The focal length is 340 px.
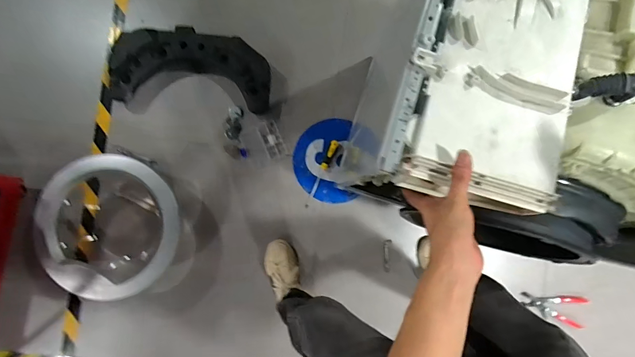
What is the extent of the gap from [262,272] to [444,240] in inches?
37.44

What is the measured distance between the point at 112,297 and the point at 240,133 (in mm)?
635

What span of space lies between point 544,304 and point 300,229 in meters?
0.855

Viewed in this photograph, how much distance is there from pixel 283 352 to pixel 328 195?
565mm

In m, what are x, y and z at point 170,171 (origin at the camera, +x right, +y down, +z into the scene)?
(-0.481, -0.022, 1.128)

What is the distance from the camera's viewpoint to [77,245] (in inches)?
42.90

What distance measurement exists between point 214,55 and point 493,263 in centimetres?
116.1

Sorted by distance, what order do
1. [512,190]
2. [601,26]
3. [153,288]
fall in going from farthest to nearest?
1. [153,288]
2. [601,26]
3. [512,190]

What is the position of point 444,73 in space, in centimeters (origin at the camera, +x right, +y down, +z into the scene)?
(14.5, -12.0, 39.2)

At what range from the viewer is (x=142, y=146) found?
111.8 cm

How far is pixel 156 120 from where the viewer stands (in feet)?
3.702

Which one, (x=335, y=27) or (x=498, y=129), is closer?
(x=498, y=129)

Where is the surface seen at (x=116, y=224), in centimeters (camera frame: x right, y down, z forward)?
(-66.0, 15.1, 112.7)

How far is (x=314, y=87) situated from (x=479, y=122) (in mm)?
826

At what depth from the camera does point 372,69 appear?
114.0 centimetres

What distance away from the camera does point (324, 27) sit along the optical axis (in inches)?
45.50

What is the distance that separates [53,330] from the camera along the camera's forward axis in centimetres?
115.0

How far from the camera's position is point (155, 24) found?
1.112 metres

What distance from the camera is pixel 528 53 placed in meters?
0.405

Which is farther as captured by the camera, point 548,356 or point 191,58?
point 191,58

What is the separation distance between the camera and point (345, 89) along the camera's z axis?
3.779 feet

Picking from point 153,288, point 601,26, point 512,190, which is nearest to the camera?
point 512,190

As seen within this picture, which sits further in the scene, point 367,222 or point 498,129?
point 367,222
